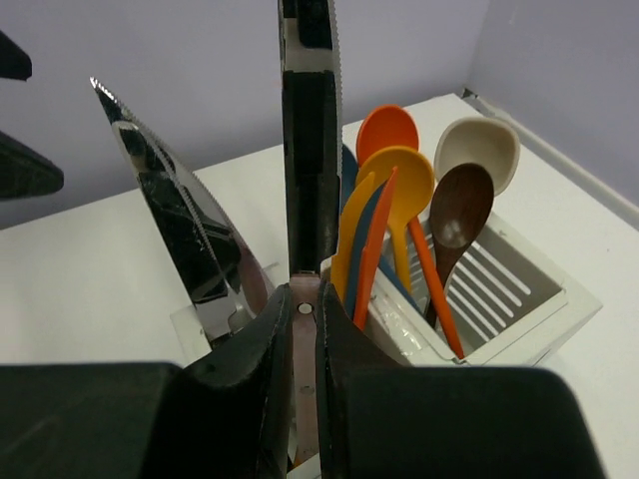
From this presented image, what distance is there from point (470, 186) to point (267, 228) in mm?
228

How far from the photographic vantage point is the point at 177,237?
16.4 centimetres

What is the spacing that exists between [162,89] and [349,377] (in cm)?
43.4

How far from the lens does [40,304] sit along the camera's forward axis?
33.8 centimetres

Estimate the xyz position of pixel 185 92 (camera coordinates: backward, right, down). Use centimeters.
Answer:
(-41.6, -14.5, -15.9)

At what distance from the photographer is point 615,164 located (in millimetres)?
445

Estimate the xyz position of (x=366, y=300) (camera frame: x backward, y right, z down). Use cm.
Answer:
(-19.0, 2.2, 2.8)

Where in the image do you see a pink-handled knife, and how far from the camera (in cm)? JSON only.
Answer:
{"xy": [308, 150], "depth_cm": 12.1}

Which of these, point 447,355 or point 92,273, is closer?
point 447,355

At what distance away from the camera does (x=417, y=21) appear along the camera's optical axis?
0.48m

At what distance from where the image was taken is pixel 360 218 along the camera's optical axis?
188 mm

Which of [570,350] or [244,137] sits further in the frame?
[244,137]

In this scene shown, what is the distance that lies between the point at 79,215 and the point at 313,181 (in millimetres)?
377

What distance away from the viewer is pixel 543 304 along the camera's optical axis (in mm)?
193

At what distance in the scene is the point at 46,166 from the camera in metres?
0.16

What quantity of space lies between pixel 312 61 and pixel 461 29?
0.51 m

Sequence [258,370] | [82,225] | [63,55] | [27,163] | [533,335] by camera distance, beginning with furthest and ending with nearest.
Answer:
[82,225] → [63,55] → [533,335] → [27,163] → [258,370]

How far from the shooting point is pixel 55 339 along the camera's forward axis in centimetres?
31.7
